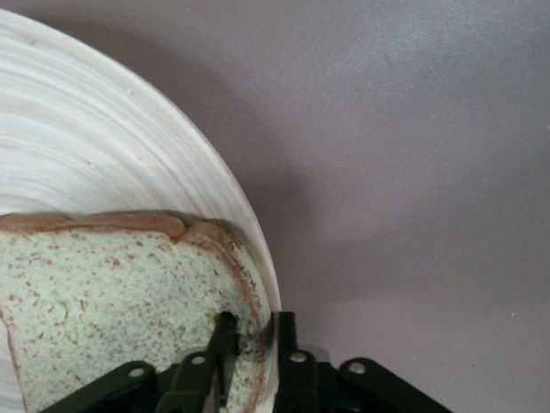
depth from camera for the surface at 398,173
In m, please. 0.181 meters
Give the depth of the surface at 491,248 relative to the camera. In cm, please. 18.6 centimeters
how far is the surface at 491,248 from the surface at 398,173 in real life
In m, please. 0.067 meters
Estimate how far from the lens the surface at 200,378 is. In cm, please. 10.7 centimeters
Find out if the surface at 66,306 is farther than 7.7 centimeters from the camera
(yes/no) Yes
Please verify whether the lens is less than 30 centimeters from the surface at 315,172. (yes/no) Yes
